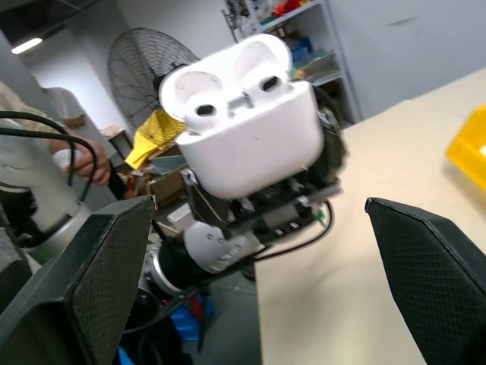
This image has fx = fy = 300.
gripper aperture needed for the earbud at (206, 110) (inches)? 0.6 inches
